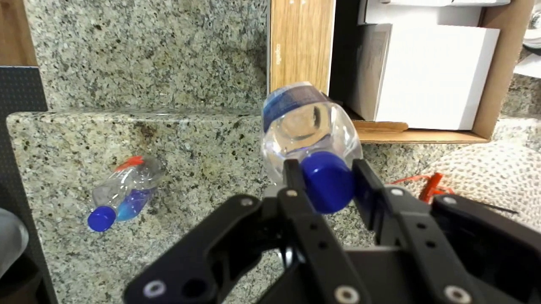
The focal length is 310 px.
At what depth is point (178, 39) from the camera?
60.9 cm

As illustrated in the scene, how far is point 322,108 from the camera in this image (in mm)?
195

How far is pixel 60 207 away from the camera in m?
0.60

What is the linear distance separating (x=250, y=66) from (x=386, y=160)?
1.075 feet

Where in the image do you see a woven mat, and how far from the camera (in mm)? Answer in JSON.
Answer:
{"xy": [486, 173], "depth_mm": 593}

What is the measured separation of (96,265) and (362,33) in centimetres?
69.4

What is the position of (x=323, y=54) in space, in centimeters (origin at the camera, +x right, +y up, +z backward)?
(7.4, 14.5, -45.9)

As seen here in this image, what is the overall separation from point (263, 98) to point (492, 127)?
0.40 meters

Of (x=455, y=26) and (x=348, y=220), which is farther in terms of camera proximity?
(x=348, y=220)

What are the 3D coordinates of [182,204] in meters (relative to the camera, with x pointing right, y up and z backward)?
(-0.178, -0.103, -0.610)

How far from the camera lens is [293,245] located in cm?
9.7

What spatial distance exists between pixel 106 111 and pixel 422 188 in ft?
2.06

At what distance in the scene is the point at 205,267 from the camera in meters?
0.09

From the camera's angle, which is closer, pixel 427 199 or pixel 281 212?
pixel 281 212

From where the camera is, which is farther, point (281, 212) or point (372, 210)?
point (372, 210)

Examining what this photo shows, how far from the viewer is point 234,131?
56.1cm

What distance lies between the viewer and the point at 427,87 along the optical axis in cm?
42.7

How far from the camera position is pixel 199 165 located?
58.2 centimetres
